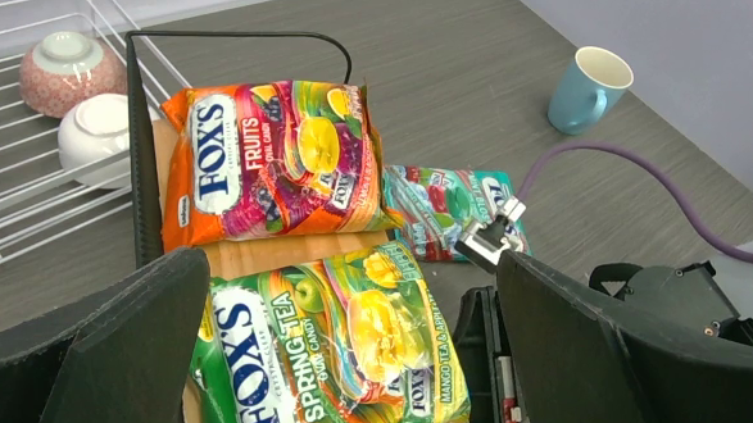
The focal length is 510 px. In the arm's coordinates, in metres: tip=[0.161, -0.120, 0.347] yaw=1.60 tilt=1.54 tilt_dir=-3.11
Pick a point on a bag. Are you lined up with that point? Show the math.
Bag: at (326, 369)
Going straight down, the gripper lands at: (308, 397)
Error right in the picture ~ 0.008 m
Error up in the picture ~ 0.015 m
Picture right, in the arm's axes = (cos(yaw), sin(yaw)) = (cos(1.60), sin(1.60)) = (-0.029, 1.000)
Picture up, in the arm's axes = (-sin(yaw), cos(yaw)) = (-1.000, -0.029)
Move = error right * picture right + error up * picture up = 0.008 * (-0.029, 1.000) + 0.015 * (-1.000, -0.029) = (-0.015, 0.008) m
New position = tip + move = (0.161, -0.120) + (-0.015, 0.008) = (0.146, -0.112) m
Length of the move = sqrt((-0.015)**2 + 0.008**2) = 0.017 m
Lined up (within 0.02 m)? 0.017 < 0.02, so yes
